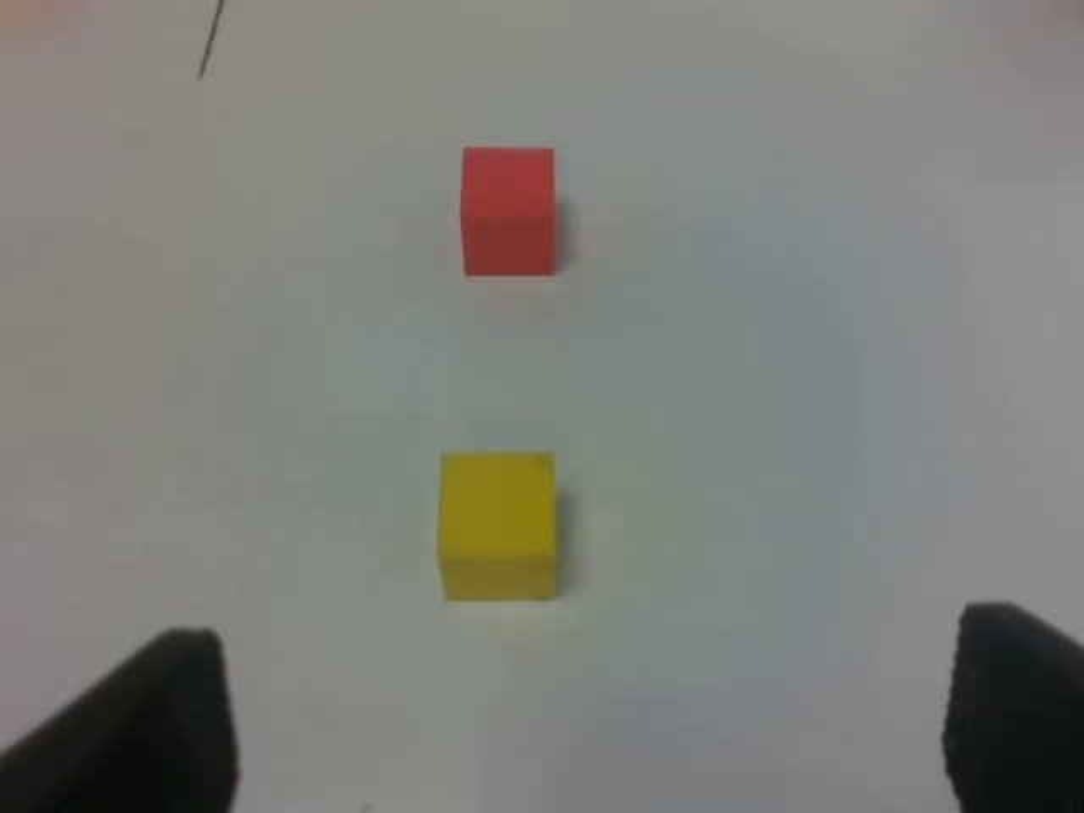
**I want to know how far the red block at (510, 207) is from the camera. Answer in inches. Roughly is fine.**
17

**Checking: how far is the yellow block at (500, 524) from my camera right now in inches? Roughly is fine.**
14

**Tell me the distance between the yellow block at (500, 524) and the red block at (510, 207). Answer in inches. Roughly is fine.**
6

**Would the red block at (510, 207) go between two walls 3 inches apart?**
yes

